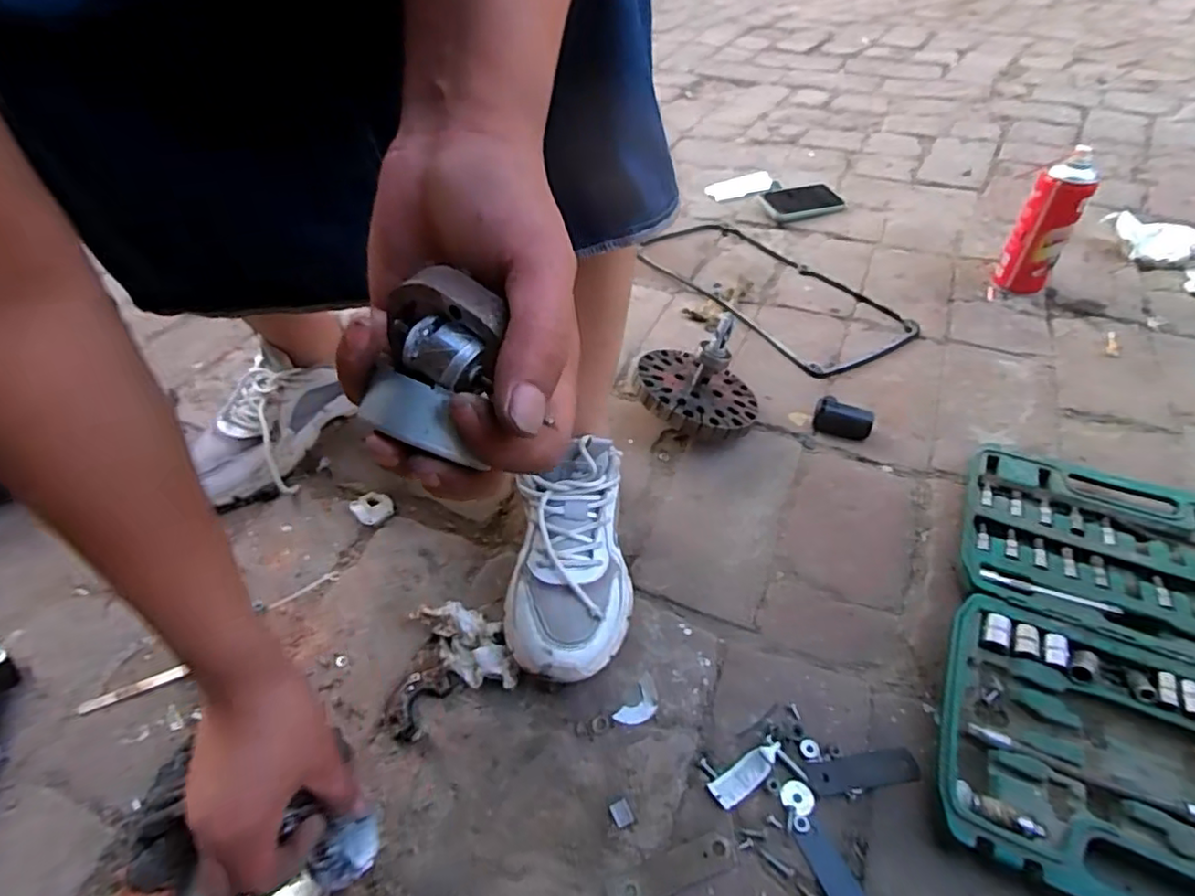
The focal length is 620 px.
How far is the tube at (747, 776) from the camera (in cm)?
44.5
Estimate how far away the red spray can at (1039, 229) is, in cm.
81.5
